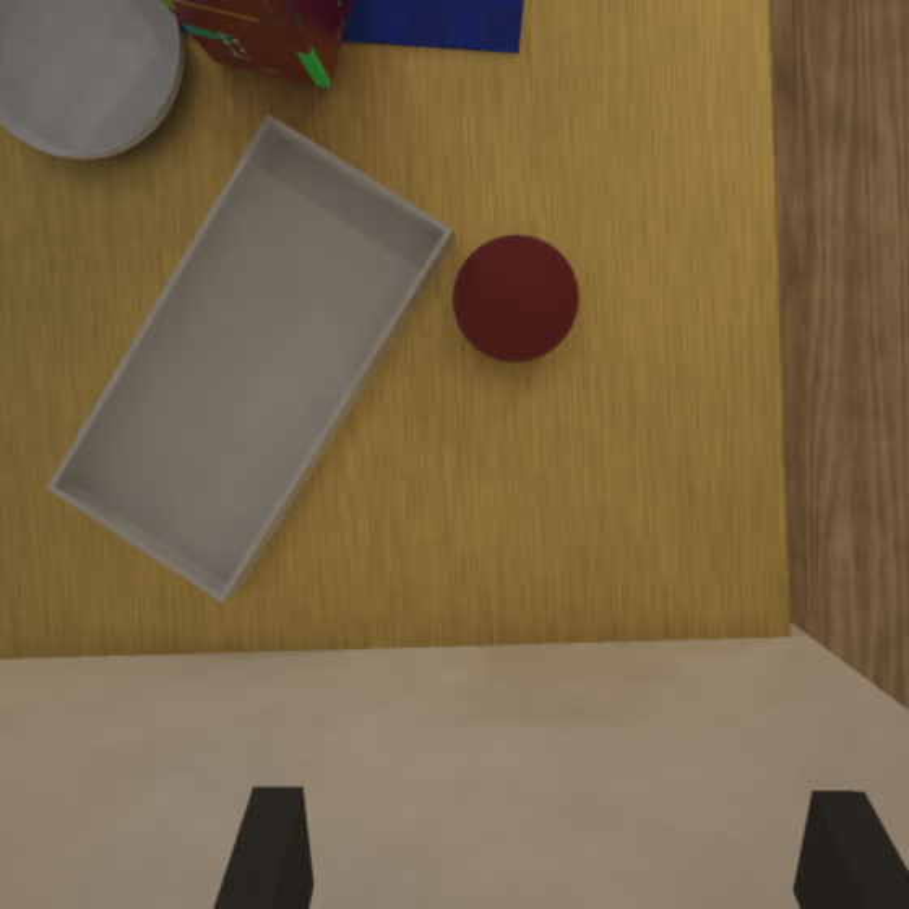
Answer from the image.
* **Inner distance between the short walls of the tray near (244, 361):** 23.7 centimetres
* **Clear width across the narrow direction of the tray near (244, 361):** 11.3 centimetres
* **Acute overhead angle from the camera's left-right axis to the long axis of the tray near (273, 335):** 58°
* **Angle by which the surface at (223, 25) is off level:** 90°
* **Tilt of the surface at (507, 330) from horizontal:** 36°
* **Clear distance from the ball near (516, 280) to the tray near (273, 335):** 1.7 centimetres
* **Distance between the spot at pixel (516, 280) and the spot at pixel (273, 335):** 15.4 centimetres
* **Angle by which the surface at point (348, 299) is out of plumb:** 90°
